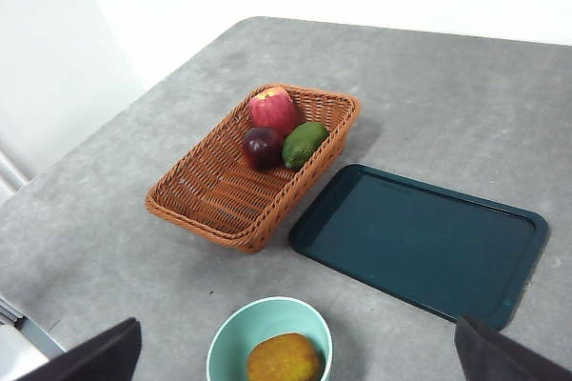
<question>how far forward must the claw go to be level with the yellowish fruit
In centimetres, please. Format: JSON</question>
<answer>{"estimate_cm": 22.0}</answer>
<question>If we only count the gripper's forward direction, how far is the plate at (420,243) from the fingertips, in centimetres? Format: JSON</question>
<answer>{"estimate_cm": 34.9}</answer>
<question>Seen from my wrist camera, is the yellowish fruit above or below my line, and how far, in centimetres? Format: JSON Use signs: + is down.</question>
<answer>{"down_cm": 19.2}</answer>
<question>Please report the left/right offset of the plate from the gripper. In centimetres, please. Format: JSON Use signs: + is left.</question>
<answer>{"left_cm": -14.0}</answer>
<question>Determine the left-right offset of the yellowish fruit from the fingertips. In centimetres, please. Format: JSON Use signs: + is left.</question>
<answer>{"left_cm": 1.3}</answer>
